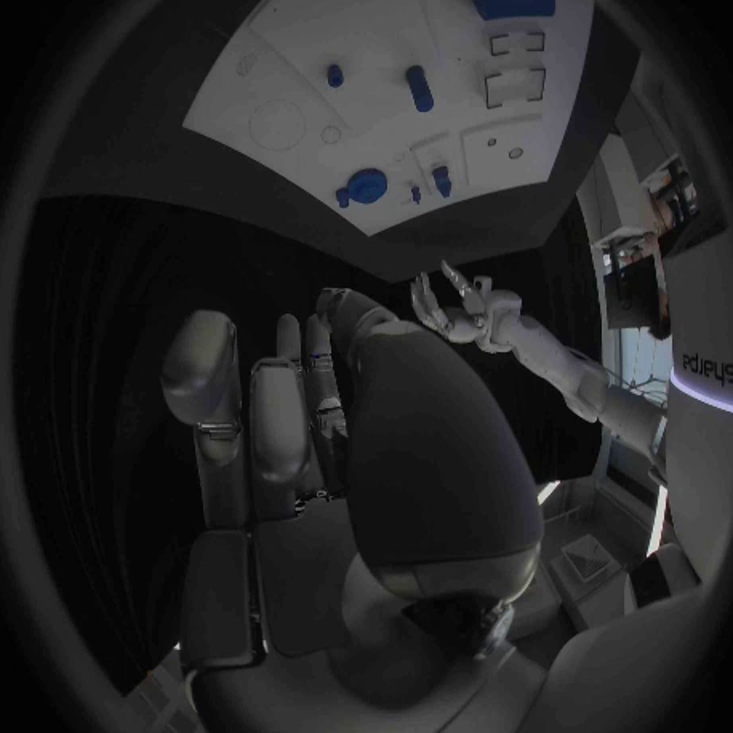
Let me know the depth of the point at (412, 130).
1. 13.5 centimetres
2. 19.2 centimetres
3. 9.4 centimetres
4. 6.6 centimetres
2
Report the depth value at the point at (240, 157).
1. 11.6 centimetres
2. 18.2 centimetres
2
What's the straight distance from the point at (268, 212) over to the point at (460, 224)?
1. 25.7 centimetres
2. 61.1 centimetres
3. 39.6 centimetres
3
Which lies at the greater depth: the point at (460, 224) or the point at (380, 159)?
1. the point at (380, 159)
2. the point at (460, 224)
2
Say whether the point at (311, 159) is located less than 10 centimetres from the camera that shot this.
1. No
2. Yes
1
